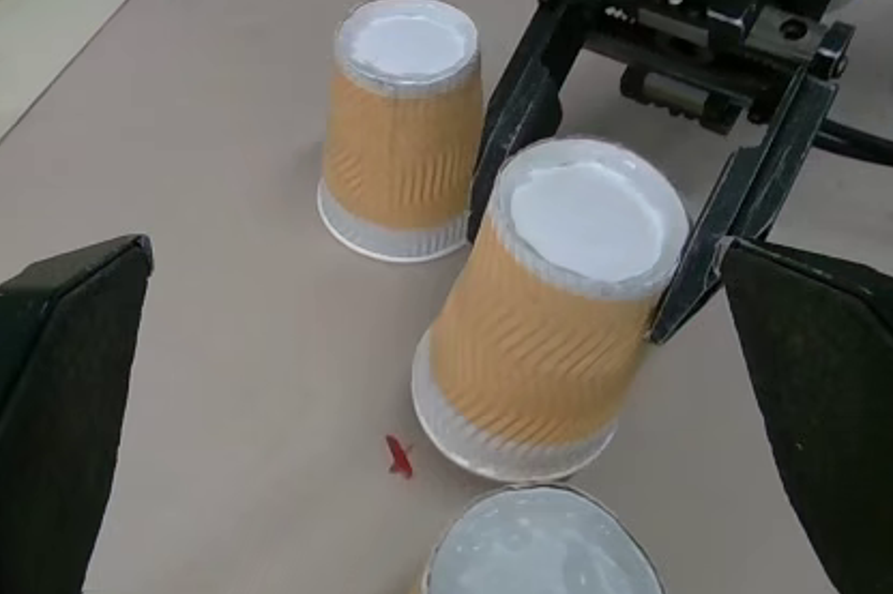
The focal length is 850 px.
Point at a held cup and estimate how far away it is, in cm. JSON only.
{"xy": [544, 309], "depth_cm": 21.5}
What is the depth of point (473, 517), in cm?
18.2
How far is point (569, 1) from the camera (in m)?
0.25
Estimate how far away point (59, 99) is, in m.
0.41
